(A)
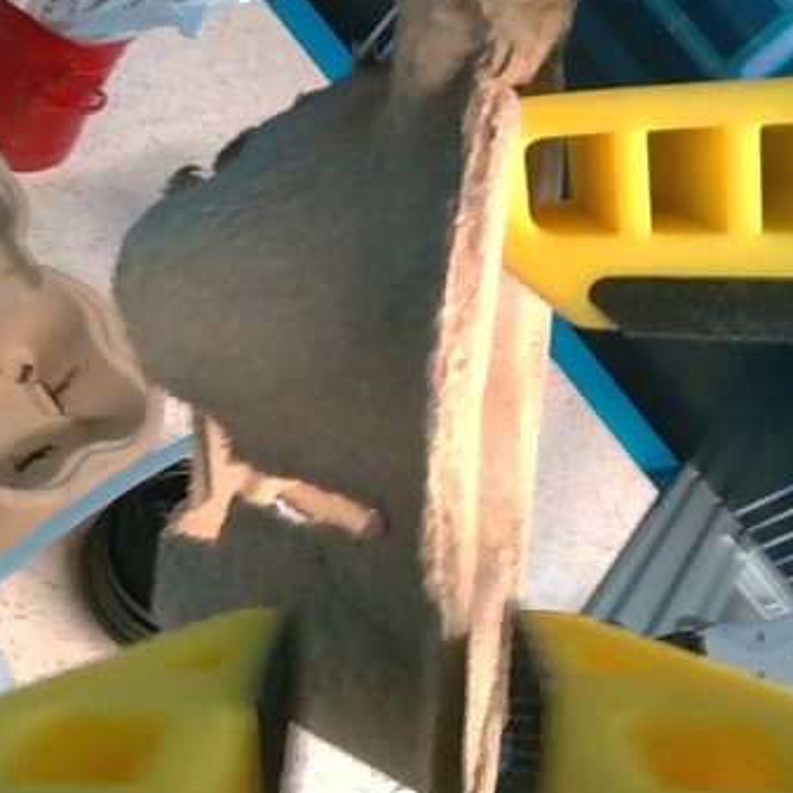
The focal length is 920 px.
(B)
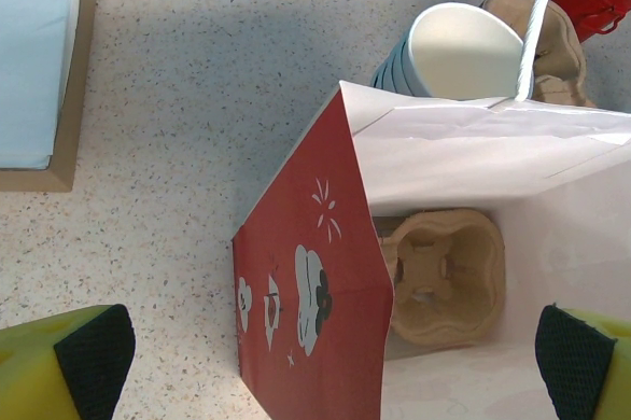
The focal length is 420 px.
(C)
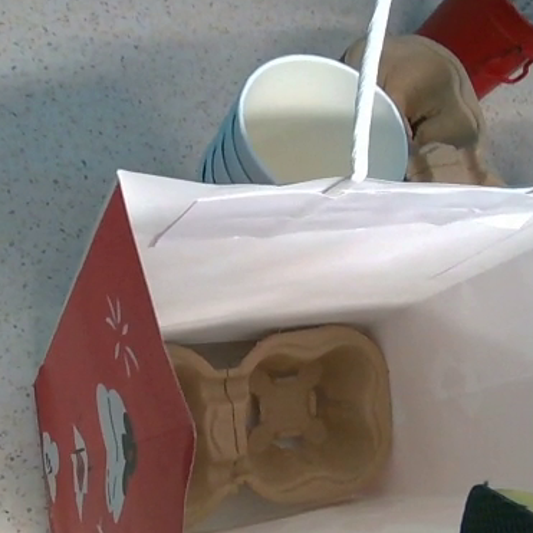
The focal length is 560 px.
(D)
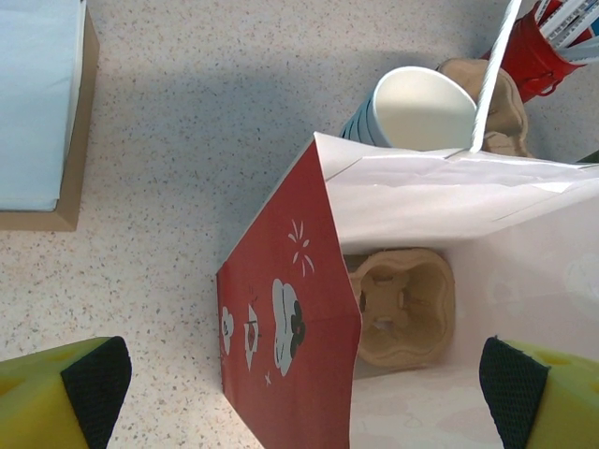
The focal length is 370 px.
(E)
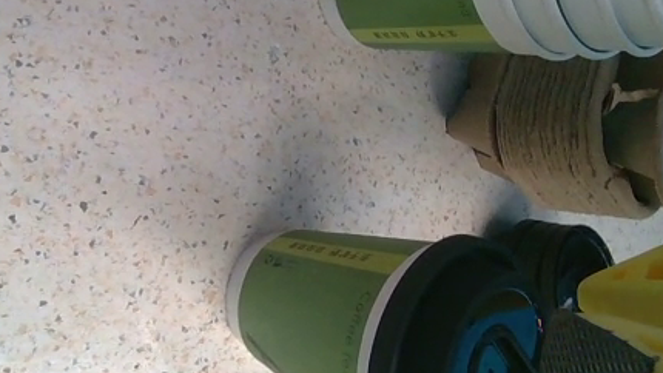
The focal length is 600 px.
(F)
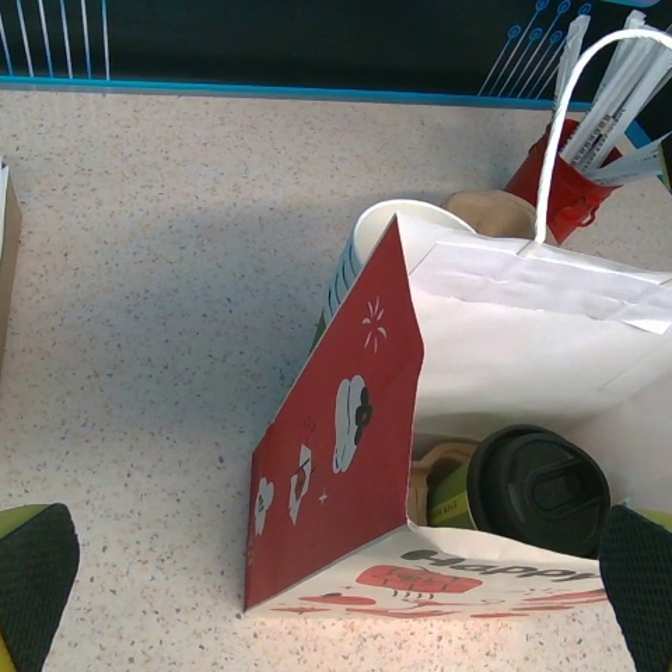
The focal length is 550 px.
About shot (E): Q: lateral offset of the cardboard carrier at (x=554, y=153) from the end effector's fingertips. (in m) 0.154 right
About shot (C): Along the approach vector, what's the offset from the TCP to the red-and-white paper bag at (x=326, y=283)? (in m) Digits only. 0.172
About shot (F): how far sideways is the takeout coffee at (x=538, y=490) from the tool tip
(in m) 0.114 right
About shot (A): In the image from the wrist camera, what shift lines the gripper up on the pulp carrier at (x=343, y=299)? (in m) 0.005 left, then 0.037 up
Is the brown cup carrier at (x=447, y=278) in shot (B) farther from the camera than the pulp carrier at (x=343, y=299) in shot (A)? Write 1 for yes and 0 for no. 1
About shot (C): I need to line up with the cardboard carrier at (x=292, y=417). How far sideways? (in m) 0.069 right
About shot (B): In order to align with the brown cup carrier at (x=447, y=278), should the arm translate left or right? right
